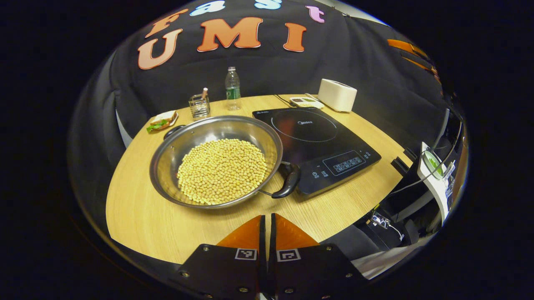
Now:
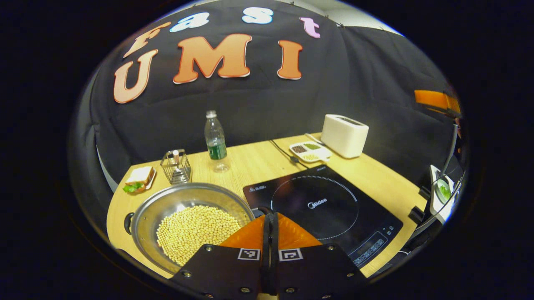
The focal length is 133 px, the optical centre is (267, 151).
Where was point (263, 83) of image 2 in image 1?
[271, 53]
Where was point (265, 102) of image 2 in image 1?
[273, 66]
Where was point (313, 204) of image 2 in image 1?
[301, 122]
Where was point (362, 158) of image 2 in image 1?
[352, 115]
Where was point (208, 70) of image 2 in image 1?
[226, 42]
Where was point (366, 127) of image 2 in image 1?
[354, 90]
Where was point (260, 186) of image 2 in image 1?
[264, 111]
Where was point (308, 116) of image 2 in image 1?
[308, 81]
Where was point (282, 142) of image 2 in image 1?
[284, 96]
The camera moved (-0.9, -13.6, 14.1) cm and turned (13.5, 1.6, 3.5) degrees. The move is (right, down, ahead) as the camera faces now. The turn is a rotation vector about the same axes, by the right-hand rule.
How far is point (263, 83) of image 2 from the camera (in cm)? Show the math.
In image 1: (271, 53)
Lens distortion: too large to triangulate
Estimated depth ≈ 58.1 cm
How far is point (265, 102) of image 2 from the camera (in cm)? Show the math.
In image 1: (273, 66)
Lens distortion: too large to triangulate
Estimated depth ≈ 64.3 cm
